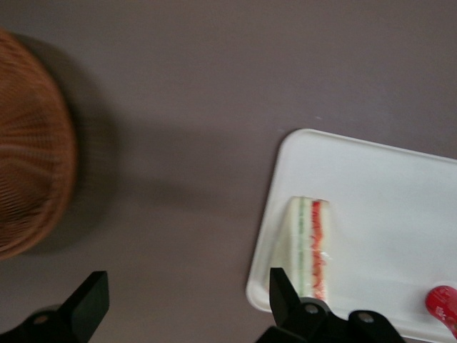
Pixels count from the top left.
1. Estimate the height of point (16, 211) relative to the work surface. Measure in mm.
About 15 millimeters
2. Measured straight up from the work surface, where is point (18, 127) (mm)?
About 16 millimeters
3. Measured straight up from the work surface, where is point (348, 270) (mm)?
About 0 millimeters
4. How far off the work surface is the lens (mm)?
About 363 millimeters
